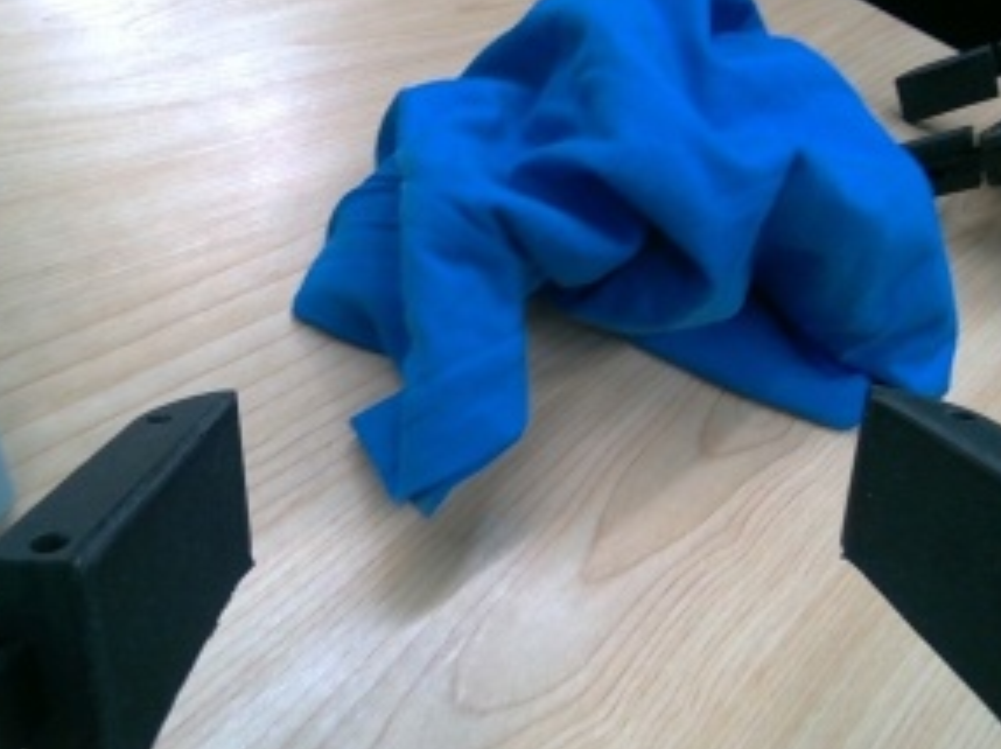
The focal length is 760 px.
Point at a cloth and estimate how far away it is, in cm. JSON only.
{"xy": [635, 211], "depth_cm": 16.2}
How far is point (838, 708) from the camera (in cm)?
17.1
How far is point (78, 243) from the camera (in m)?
0.215
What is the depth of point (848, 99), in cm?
22.0
